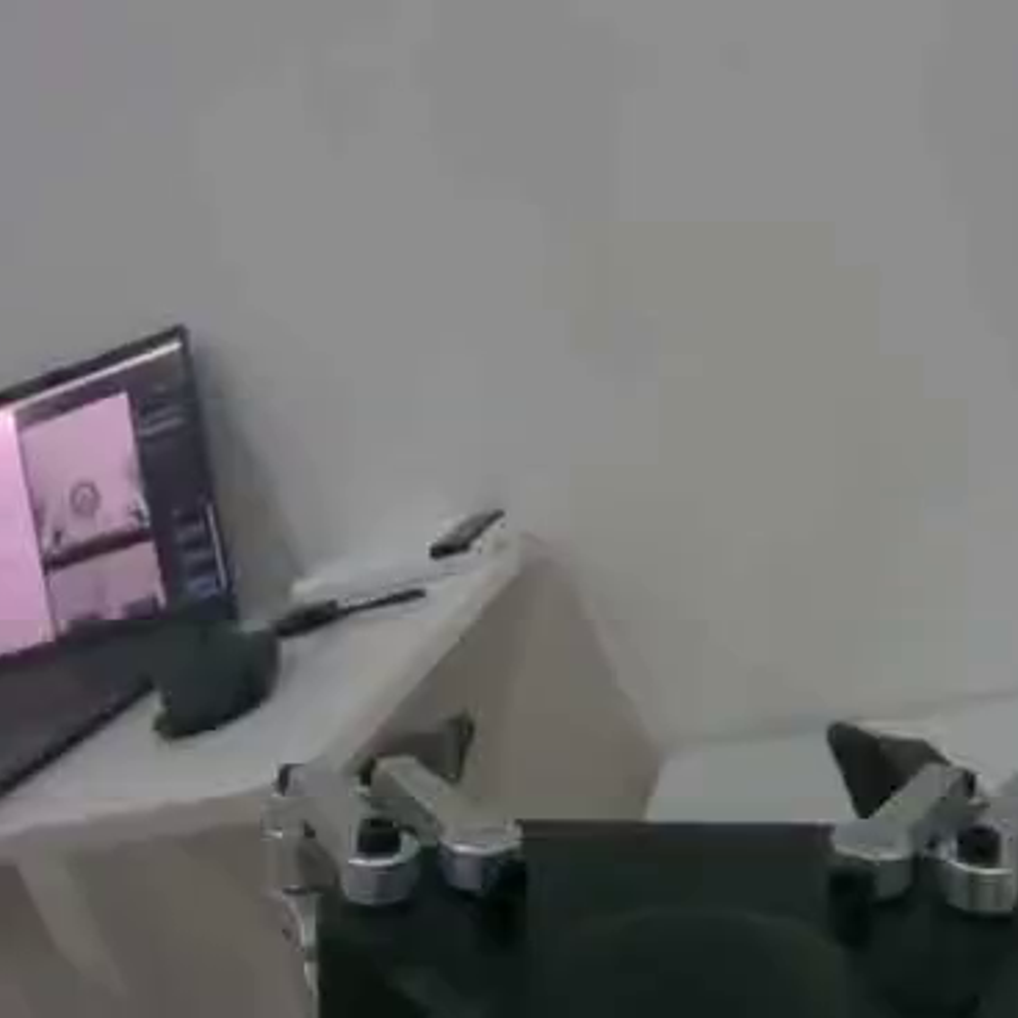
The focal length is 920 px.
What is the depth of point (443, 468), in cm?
74.9
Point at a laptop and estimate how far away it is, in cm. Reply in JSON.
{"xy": [65, 549], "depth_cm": 80.5}
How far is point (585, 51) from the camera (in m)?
0.634
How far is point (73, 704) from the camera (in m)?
0.638
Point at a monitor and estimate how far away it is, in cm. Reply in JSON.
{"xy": [51, 482], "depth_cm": 81.1}
